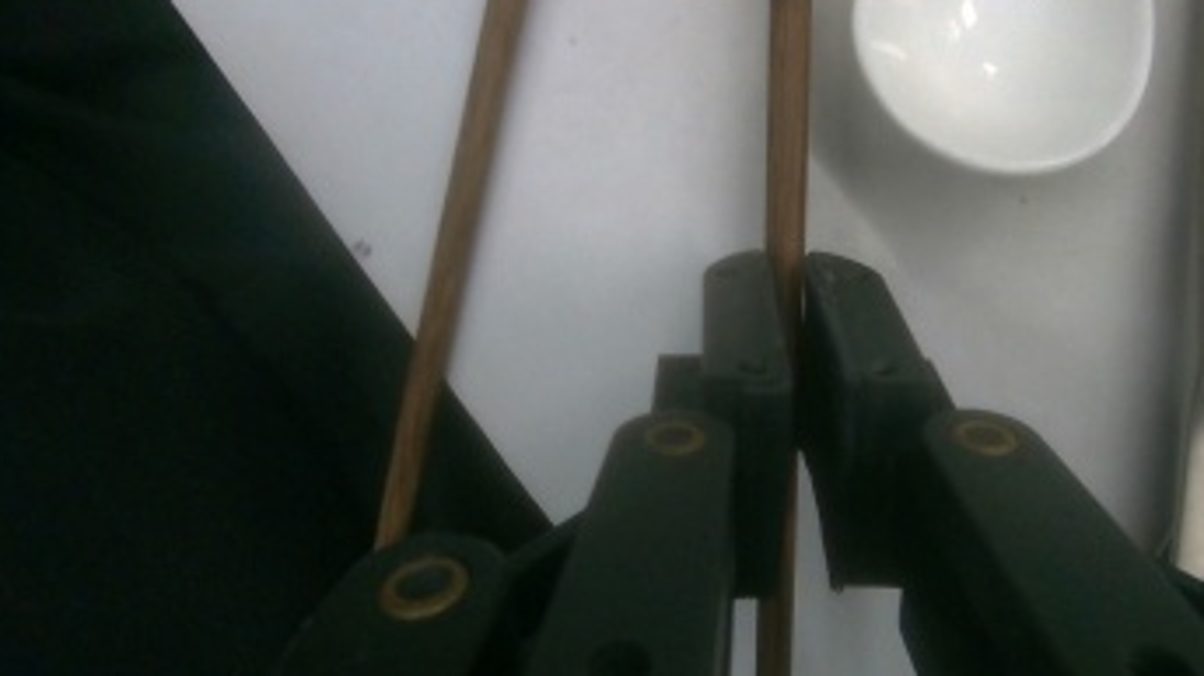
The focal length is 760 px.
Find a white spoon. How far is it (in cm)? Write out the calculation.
Pixel: (1002, 19)
Edge pixels: (855, 5), (1149, 5)
Size in the image = 1149 - 855 = 294 px
Real size ~ 4.3 cm
Depth = focal length * real size / size in the image = 760 * 4.3 / 294 = 11.1 cm
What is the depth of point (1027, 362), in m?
0.121
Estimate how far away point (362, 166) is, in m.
0.128
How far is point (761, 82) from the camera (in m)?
0.125
